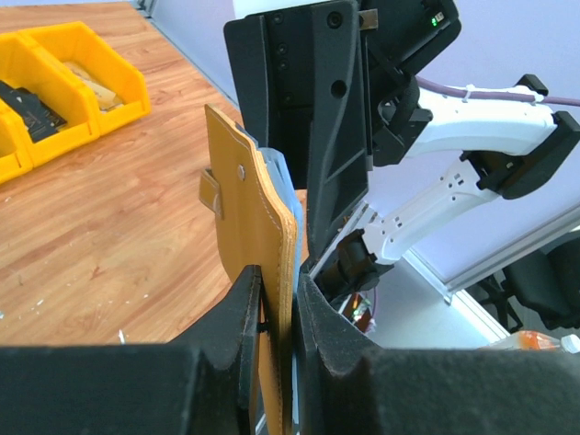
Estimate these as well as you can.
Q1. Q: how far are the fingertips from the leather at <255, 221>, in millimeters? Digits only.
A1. 28

